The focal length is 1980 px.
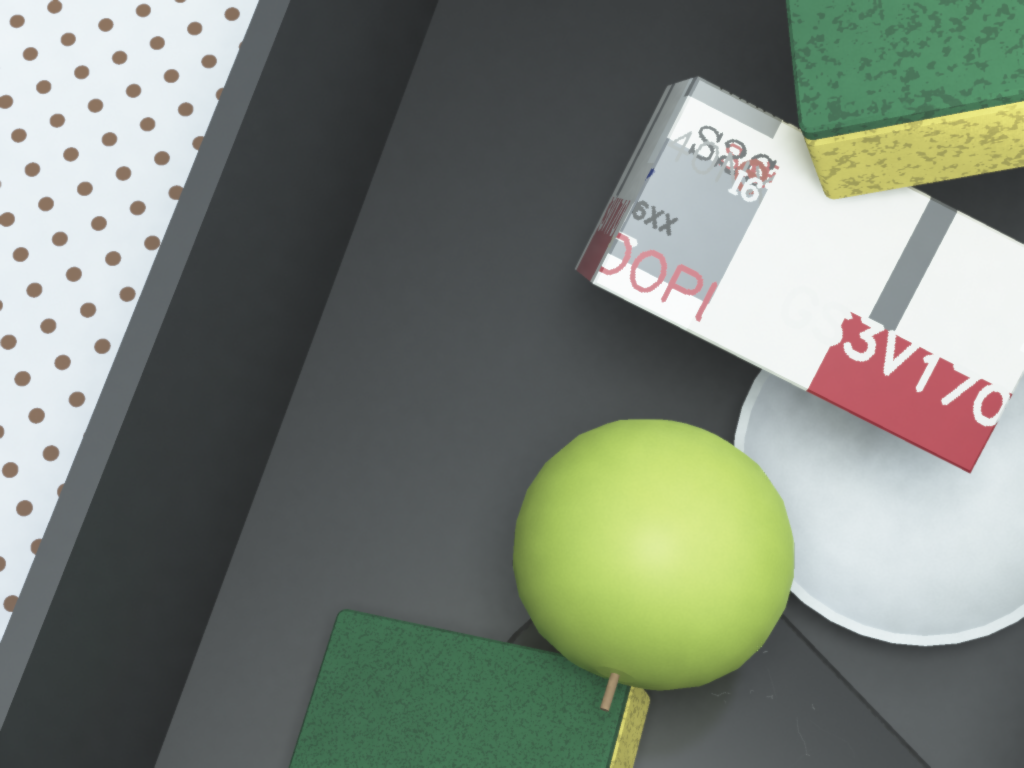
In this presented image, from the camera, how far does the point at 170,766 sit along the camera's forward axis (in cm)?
61.0

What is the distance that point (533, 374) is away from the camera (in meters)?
0.650

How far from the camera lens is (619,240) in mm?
543

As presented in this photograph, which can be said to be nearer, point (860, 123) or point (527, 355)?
point (860, 123)

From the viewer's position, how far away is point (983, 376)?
0.551 m

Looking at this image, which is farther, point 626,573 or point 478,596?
point 478,596

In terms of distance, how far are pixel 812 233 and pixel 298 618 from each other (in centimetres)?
20.6

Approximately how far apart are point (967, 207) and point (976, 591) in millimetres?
135

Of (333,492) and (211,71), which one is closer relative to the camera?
(333,492)

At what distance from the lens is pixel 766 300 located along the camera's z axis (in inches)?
21.50

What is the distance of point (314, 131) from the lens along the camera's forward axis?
1.878ft

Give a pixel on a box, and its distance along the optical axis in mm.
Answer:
(815, 273), 546 mm

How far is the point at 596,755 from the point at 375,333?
6.72 inches

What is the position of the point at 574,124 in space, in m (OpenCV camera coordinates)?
(0.021, -0.089, 0.678)

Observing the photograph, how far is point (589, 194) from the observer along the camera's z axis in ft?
2.199

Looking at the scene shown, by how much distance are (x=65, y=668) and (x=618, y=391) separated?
0.749 ft

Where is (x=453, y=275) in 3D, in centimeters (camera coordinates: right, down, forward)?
(-2.0, -3.6, 66.1)

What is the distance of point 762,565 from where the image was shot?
52.1 cm
